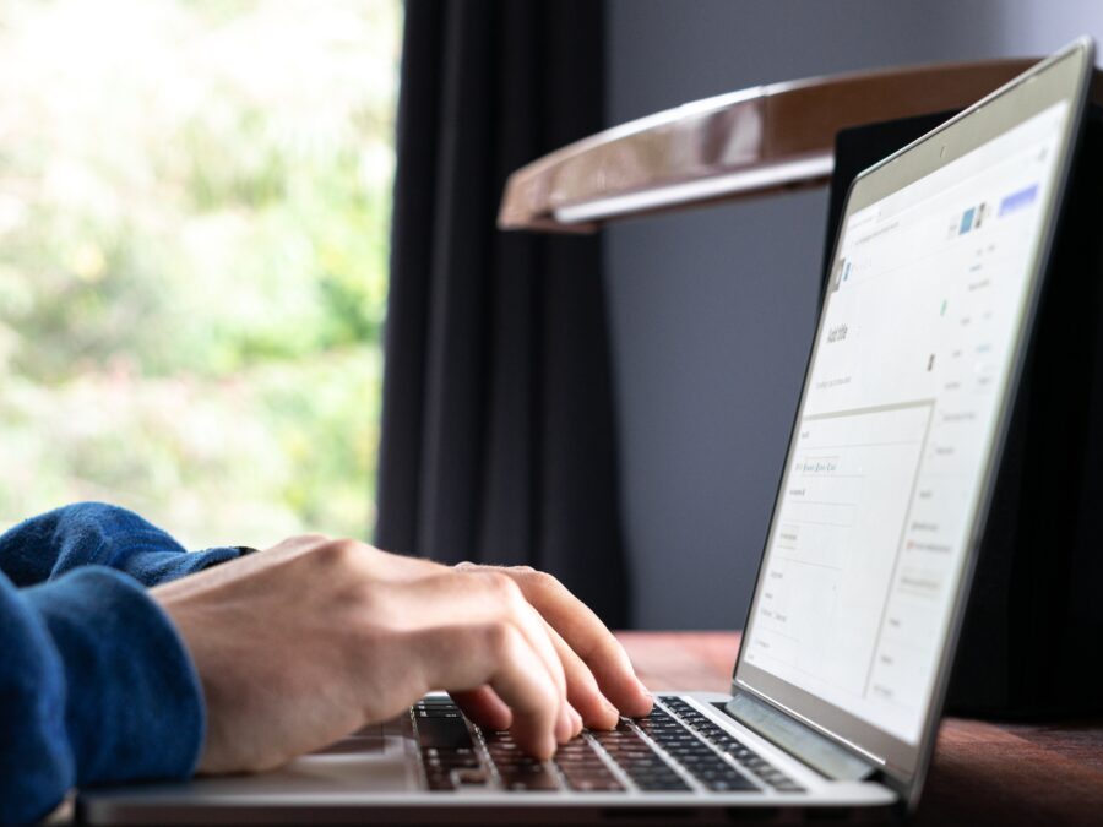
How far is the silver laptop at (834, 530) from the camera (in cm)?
51.2
